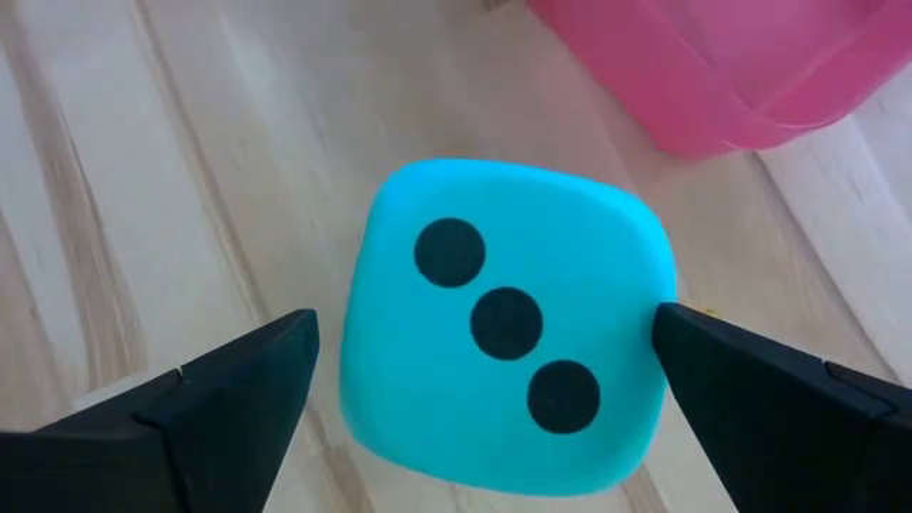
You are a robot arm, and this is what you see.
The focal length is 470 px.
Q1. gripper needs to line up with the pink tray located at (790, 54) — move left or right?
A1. right

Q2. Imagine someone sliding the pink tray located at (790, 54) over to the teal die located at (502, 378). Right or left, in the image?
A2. left

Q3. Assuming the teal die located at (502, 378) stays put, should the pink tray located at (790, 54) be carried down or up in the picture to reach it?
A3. down

